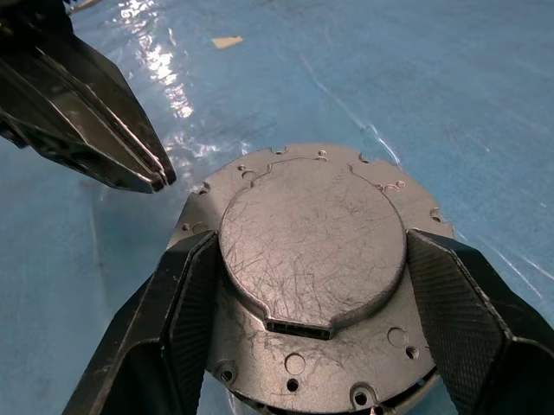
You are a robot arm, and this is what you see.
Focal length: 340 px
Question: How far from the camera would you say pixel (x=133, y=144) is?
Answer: About 88mm.

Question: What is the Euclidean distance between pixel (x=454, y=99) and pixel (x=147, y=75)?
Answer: About 259mm.

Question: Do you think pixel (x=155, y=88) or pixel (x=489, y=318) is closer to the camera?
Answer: Pixel (x=489, y=318).

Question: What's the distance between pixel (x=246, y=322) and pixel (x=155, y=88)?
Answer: About 269mm.

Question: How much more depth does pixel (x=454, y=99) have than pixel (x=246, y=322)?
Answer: About 123mm.

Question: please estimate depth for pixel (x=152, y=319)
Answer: About 63mm.

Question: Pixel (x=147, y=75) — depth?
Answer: About 318mm.

